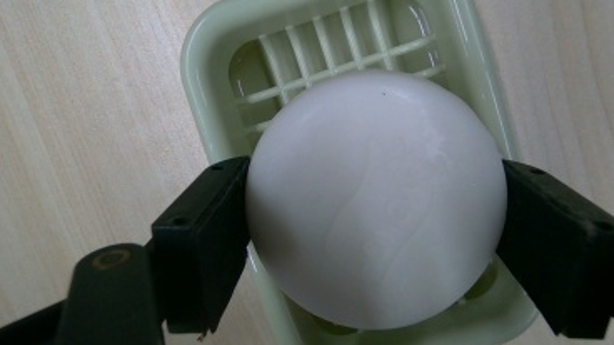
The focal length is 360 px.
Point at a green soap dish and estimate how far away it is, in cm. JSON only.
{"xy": [376, 10], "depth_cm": 10.9}
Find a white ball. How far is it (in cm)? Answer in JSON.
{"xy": [377, 190], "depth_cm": 7.5}
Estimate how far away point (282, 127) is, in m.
0.08
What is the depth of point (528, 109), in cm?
13.3
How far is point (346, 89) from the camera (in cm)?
7.7
